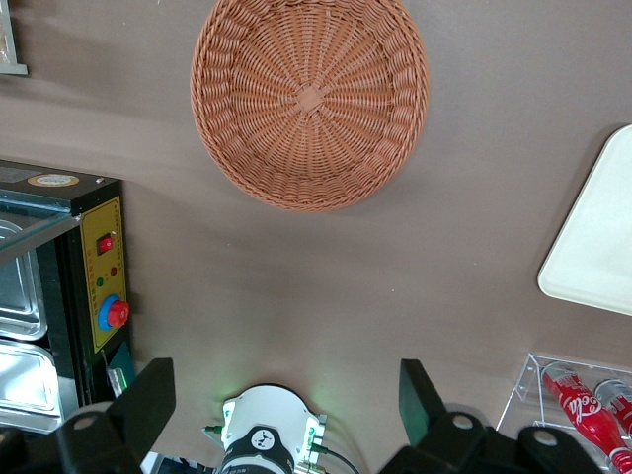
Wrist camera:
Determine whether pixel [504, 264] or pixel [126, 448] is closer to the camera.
Pixel [126, 448].
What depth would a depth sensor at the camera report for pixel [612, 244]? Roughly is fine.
56cm.
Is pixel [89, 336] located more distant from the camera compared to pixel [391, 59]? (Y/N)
Y.
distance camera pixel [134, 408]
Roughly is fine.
12cm.
